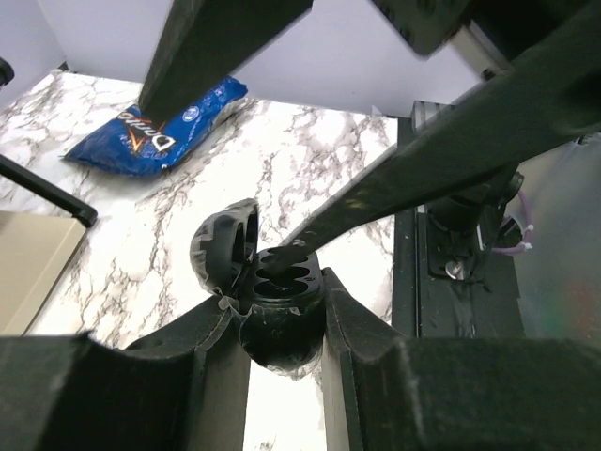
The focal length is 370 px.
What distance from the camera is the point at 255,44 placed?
0.110m

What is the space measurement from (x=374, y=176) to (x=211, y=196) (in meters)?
0.494

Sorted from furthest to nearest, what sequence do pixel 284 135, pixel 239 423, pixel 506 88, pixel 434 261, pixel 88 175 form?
pixel 284 135, pixel 88 175, pixel 434 261, pixel 239 423, pixel 506 88

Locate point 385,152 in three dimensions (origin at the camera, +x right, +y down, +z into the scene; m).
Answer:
(0.127, -0.119, 0.565)

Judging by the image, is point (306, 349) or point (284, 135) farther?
point (284, 135)

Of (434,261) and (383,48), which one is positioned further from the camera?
(383,48)

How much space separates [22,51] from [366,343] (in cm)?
89.4

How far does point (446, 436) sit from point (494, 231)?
1.818ft

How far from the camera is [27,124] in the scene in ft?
2.086

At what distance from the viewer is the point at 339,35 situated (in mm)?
645

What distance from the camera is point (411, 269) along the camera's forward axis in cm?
48.3

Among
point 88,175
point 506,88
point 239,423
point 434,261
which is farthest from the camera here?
point 88,175

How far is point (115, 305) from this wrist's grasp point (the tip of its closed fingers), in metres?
0.359

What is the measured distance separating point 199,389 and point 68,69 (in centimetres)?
95.4

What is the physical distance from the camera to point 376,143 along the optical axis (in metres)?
0.646

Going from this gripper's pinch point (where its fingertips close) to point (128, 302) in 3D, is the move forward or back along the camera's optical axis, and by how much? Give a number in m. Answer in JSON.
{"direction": "forward", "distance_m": 0.283}

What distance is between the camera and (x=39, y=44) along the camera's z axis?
2.366 ft

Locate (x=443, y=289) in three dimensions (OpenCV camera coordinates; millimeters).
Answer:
(177, 75, 462)

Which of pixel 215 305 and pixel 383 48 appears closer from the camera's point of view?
pixel 215 305

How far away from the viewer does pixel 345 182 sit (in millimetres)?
579

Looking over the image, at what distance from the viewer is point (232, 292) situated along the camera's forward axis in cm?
11.0

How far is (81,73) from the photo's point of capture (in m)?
0.804

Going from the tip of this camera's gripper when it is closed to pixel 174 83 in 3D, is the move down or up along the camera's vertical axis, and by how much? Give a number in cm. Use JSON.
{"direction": "up", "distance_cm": 5.8}

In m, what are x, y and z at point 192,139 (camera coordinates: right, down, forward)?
(-0.173, -0.142, 0.578)

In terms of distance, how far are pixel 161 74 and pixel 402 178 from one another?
0.218 feet

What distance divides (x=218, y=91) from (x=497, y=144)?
0.602 meters

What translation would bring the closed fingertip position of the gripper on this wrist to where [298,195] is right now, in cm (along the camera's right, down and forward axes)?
(-0.1, -7.0, 40.7)
